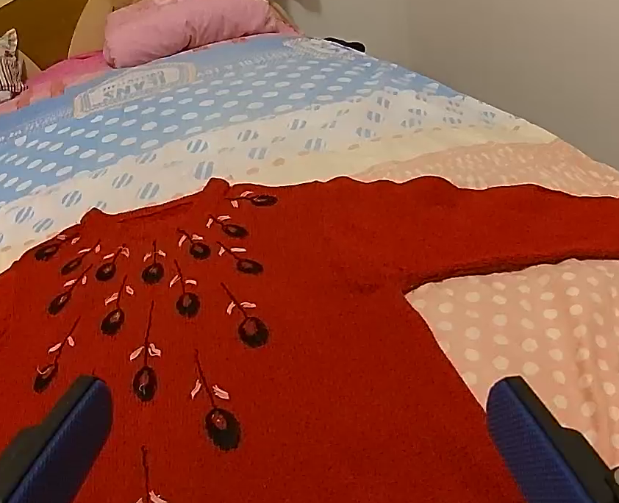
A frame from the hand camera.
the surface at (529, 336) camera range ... 263 millimeters
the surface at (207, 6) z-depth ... 1186 millimeters
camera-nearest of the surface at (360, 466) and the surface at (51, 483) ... the surface at (51, 483)
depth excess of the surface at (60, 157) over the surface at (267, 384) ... 390 millimeters
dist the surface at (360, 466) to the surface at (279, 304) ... 134 millimeters
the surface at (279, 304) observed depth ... 312 millimeters
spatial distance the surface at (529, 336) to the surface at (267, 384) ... 168 millimeters
